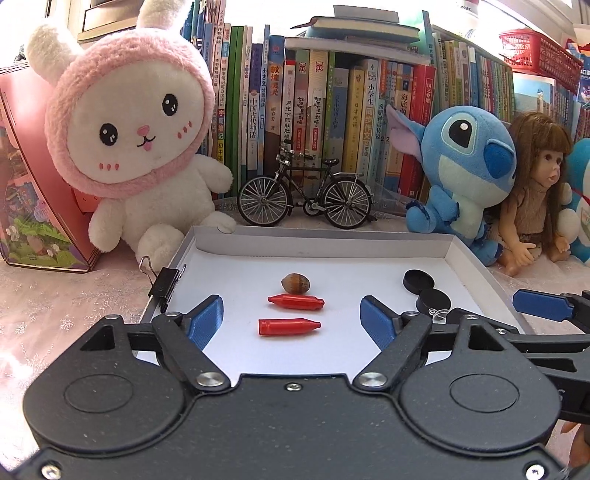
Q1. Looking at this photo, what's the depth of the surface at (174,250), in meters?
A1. 0.244

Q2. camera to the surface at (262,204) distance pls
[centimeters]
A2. 35.5

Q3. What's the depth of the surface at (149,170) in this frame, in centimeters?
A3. 21.0

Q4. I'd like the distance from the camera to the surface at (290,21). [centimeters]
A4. 27.7

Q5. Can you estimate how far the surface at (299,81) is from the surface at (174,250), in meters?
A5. 0.265

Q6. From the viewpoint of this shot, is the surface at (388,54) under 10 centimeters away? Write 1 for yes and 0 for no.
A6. 0

